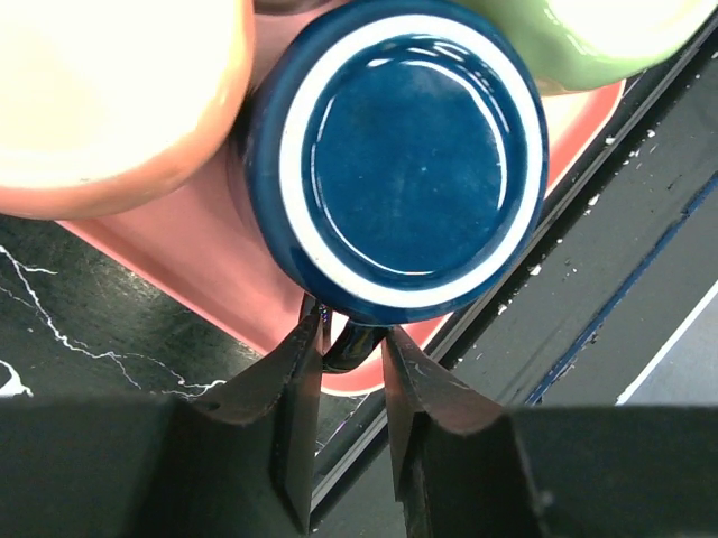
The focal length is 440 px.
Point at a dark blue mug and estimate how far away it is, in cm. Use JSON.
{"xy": [397, 148], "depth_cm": 10.7}
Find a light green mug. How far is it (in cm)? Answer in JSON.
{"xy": [579, 45], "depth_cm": 11.1}
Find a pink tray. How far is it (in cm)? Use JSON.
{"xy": [185, 241], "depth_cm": 17.4}
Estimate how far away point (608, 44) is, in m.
0.112
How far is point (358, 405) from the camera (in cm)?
22.3
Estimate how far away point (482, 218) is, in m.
0.116
